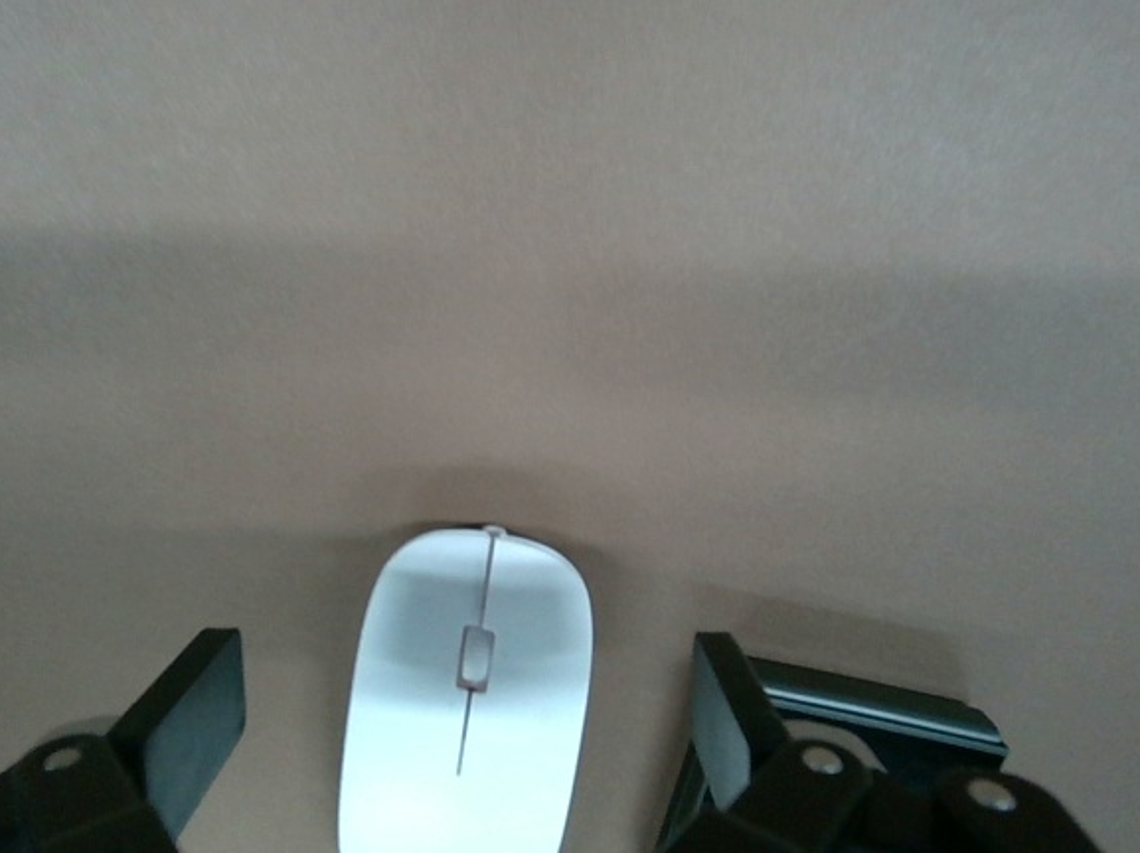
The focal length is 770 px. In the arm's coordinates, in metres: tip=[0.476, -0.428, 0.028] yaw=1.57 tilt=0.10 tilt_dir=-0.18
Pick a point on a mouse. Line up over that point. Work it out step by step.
Mouse: at (467, 705)
Where the gripper would land: (472, 643)
Gap right in the picture ≈ -0.001 m
Gap up in the picture ≈ -0.015 m
Picture right, in the arm's axes = (cos(yaw), sin(yaw)) = (cos(1.57), sin(1.57)) = (0.001, 1.000)
Picture up, in the arm's axes = (-sin(yaw), cos(yaw)) = (-1.000, 0.001)
Move = gap right * picture right + gap up * picture up = -0.001 * (0.001, 1.000) + (-0.015) * (-1.000, 0.001) = (0.015, -0.001) m
Target = tip + move = (0.476, -0.428) + (0.015, -0.001) = (0.491, -0.429) m
Distance to move = sqrt(0.015^2 + (-0.001)^2) = 0.015 m
Lined up to begin with (within 0.02 m)? 0.015 < 0.02, so yes
